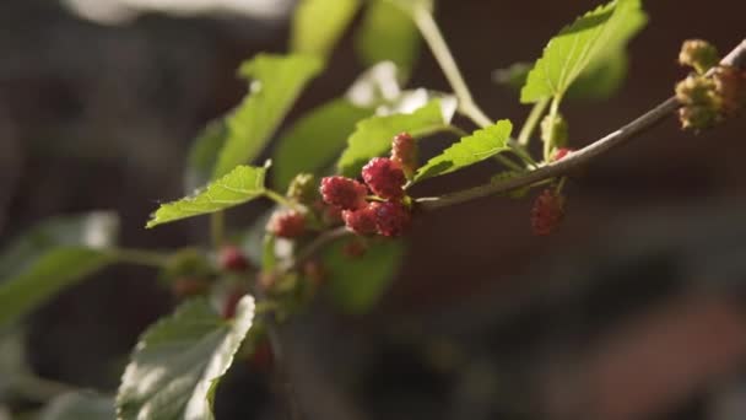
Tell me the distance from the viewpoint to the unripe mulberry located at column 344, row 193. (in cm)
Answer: 47.9 centimeters
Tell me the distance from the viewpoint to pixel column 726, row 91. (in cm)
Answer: 45.3 centimeters
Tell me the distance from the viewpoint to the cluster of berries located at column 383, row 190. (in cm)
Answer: 47.7 centimeters
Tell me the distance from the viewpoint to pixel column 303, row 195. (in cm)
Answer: 52.0 centimeters
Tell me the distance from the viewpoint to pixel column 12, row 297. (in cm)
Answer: 63.7 centimeters
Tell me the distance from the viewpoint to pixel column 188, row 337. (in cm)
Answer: 54.5 centimeters
